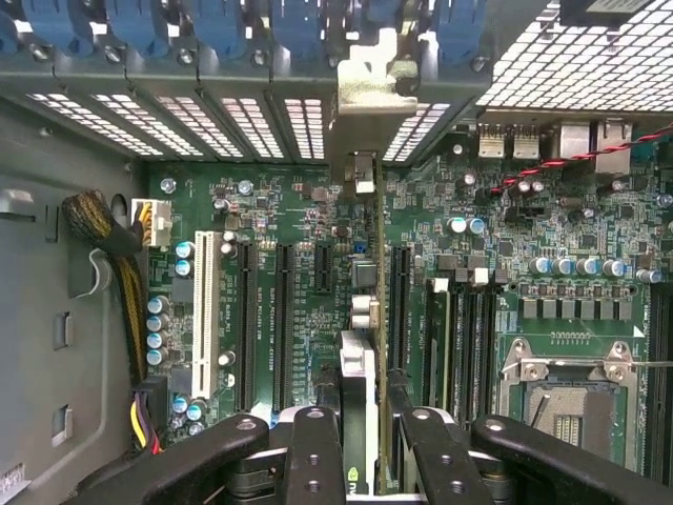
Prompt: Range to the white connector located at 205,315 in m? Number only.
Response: 0.211

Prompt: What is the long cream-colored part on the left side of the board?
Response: It is an expansion card slot.

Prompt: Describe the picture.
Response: A black gripper holds an upright card over a green motherboard inside a metal computer case.

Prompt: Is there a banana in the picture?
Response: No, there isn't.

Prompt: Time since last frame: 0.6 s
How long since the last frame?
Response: It has been 0.6 s since the last frame.

